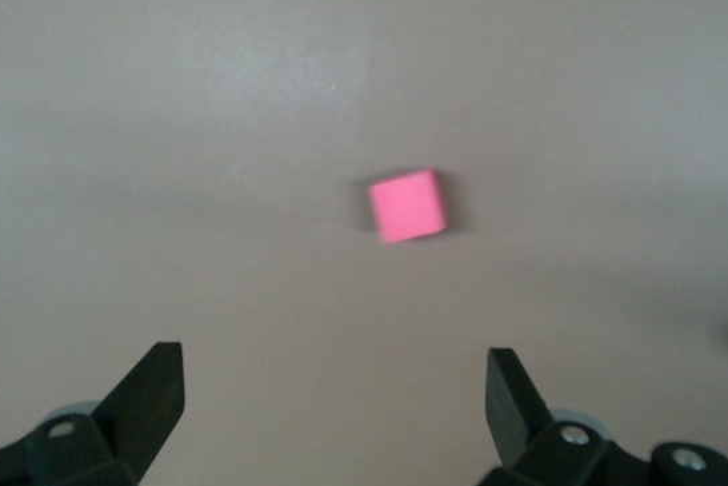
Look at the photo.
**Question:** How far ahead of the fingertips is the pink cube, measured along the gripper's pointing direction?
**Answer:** 13.4 inches

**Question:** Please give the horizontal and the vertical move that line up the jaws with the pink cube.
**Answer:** 1.9 inches to the right, 0.3 inches up

